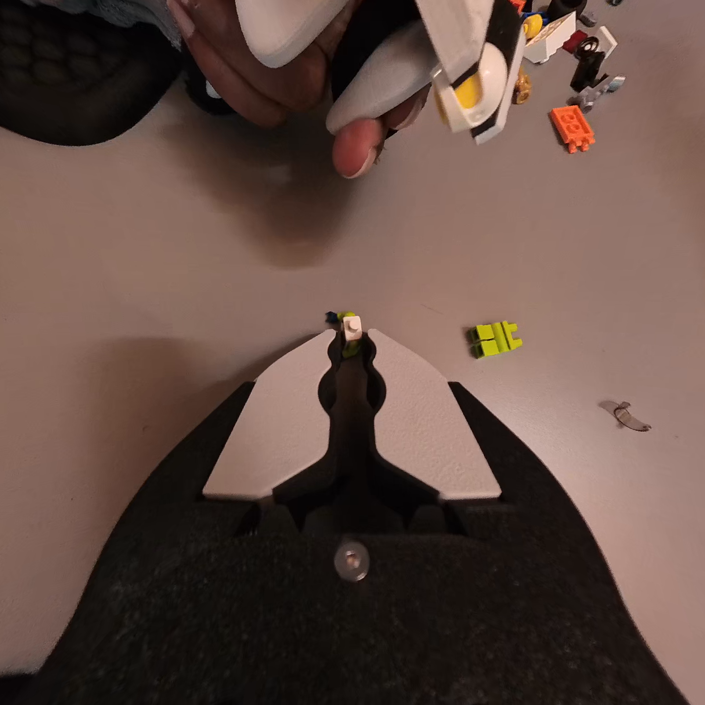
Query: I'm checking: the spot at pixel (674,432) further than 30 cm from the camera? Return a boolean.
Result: False
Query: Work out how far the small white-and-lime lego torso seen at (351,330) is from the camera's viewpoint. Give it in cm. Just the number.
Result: 13.4
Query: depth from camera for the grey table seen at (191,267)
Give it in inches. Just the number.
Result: 6.0
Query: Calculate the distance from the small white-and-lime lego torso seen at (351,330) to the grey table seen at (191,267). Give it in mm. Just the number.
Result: 91
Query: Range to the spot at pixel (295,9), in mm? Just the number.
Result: 72
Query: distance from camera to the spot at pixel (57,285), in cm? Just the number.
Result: 14.7
